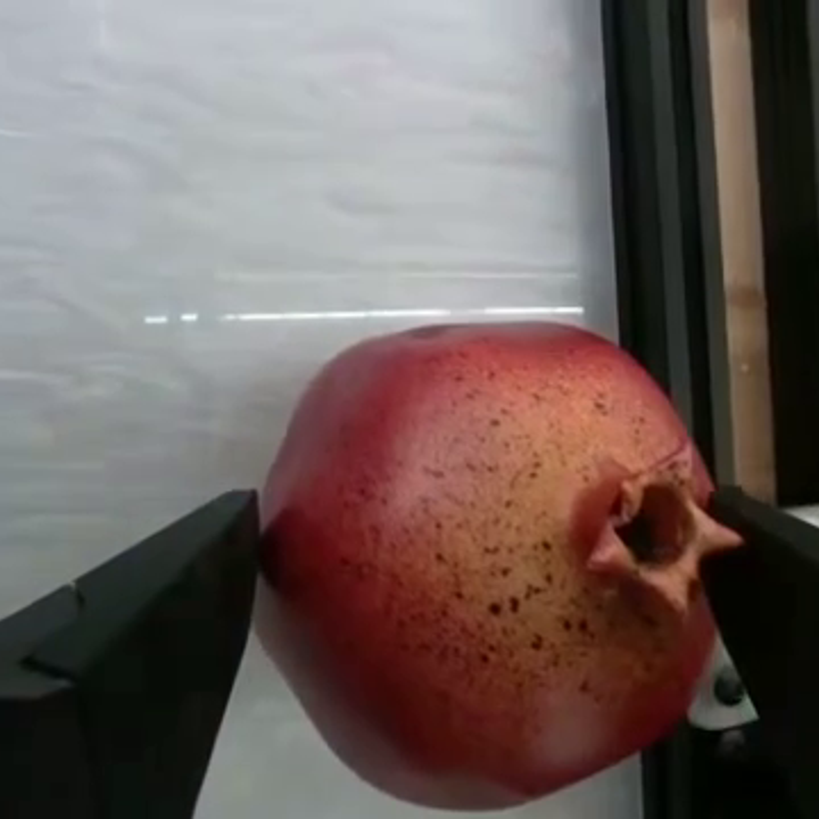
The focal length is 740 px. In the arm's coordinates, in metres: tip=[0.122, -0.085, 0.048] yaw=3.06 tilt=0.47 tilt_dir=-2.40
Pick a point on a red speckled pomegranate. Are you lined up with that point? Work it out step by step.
Red speckled pomegranate: pixel (478, 567)
Spot straight below the gripper: (499, 535)
Gap right in the picture ≈ -0.009 m
Gap up in the picture ≈ -0.002 m
Picture right, in the arm's axes = (cos(yaw), sin(yaw)) = (cos(3.06), sin(3.06)) = (-0.997, 0.082)
Picture up, in the arm's axes = (-sin(yaw), cos(yaw)) = (-0.082, -0.997)
Move = gap right × picture right + gap up × picture up = -0.009 × (-0.997, 0.082) + (-0.002) × (-0.082, -0.997) = (0.009, 0.001) m
Target = tip + move = (0.122, -0.085) + (0.009, 0.001) = (0.131, -0.084) m
Length of the move = √(0.009² + 0.001²) = 0.009 m
Lined up (within 0.02 m)? 0.009 < 0.02, so yes
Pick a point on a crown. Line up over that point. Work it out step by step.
Crown: pixel (649, 528)
Spot straight below the gripper: (499, 535)
Gap right in the picture ≈ 0.015 m
Gap up in the picture ≈ 0.002 m
Picture right, in the arm's axes = (cos(yaw), sin(yaw)) = (cos(3.06), sin(3.06)) = (-0.997, 0.082)
Picture up, in the arm's axes = (-sin(yaw), cos(yaw)) = (-0.082, -0.997)
Move = gap right × picture right + gap up × picture up = 0.015 × (-0.997, 0.082) + 0.002 × (-0.082, -0.997) = (-0.015, -0.001) m
Target = tip + move = (0.122, -0.085) + (-0.015, -0.001) = (0.107, -0.086) m
Length of the move = √((-0.015)² + (-0.001)²) = 0.015 m
Lined up already (within 0.02 m)? 0.015 < 0.02, so yes
